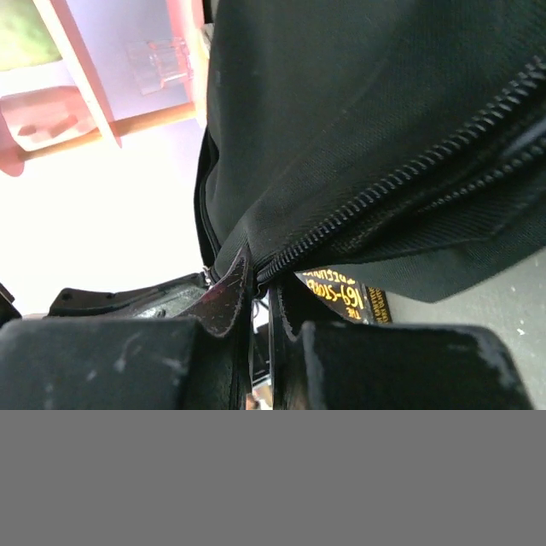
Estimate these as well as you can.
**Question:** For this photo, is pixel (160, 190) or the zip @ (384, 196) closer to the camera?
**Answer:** zip @ (384, 196)

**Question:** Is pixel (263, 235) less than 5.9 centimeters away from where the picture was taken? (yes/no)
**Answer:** no

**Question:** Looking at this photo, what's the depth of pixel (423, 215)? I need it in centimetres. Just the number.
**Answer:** 11.4

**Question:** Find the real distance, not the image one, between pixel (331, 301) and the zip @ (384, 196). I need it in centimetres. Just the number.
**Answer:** 22.8

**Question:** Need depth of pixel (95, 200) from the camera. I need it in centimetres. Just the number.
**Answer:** 71.6

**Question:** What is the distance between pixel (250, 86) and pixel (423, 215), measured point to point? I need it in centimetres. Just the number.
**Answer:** 15.2

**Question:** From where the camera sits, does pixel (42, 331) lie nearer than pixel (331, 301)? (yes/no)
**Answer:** yes

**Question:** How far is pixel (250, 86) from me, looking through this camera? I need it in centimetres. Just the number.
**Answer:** 22.2

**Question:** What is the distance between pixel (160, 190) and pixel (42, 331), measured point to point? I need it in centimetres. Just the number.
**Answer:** 76.2

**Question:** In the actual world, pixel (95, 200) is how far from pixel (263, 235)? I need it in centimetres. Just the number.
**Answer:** 68.8

